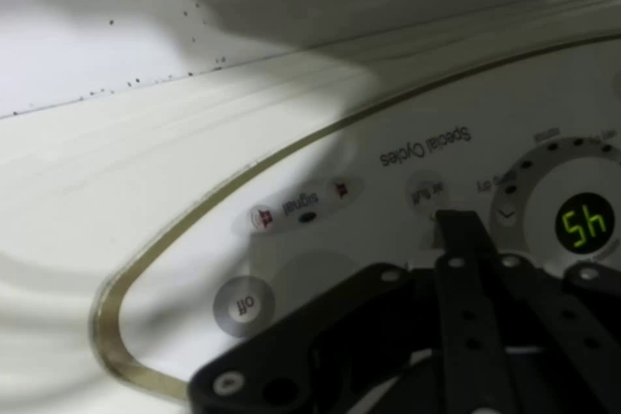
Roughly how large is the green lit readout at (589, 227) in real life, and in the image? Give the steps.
Physical size ≈ 2.7 cm
Edge pixels: (564, 202), (605, 244)
Size in pixels = sqrt((605 - 564)^2 + (244 - 202)^2) = 59 px
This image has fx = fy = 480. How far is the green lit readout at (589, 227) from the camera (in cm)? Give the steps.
Depth = focal length * physical size / size in pixels = 480 * 2.7 / 59 = 22.0 cm
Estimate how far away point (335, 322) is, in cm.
10.1
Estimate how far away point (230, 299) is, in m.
0.154
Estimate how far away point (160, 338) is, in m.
0.145
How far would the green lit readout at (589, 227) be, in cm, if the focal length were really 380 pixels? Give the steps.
Depth = focal length * physical size / size in pixels = 380 * 2.7 / 59 = 17.4 cm
